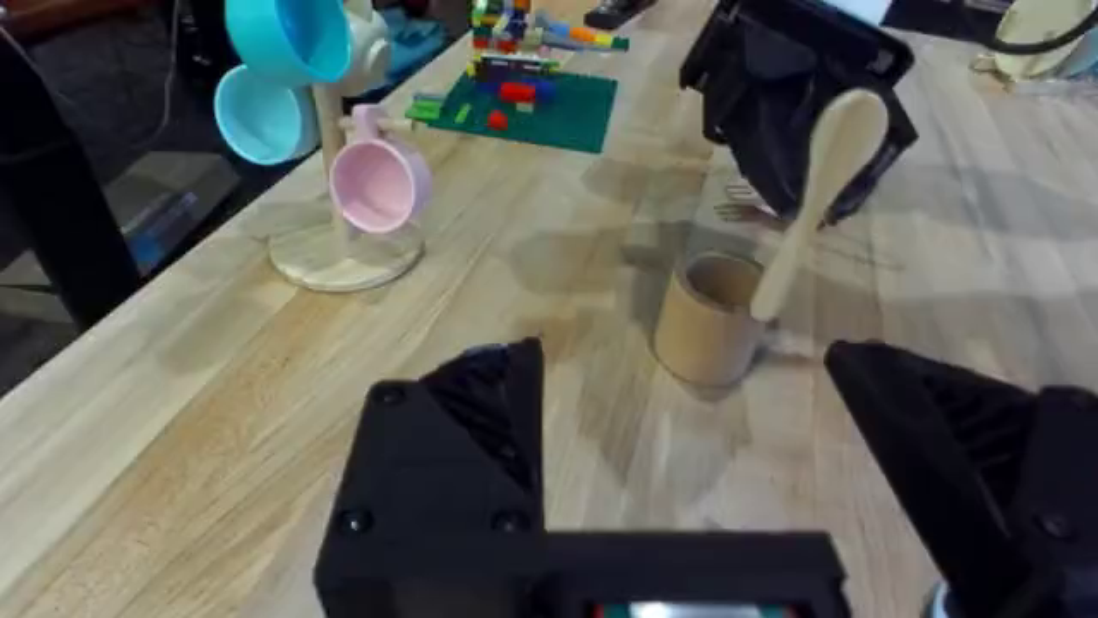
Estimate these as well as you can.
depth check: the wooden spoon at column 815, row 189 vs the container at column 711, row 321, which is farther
The container.
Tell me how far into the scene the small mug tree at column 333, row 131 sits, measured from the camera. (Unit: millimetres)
368mm.
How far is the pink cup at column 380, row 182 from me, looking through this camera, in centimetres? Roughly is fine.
38cm.
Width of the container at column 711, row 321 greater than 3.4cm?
Yes.
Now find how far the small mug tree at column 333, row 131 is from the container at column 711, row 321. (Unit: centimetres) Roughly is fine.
24cm.
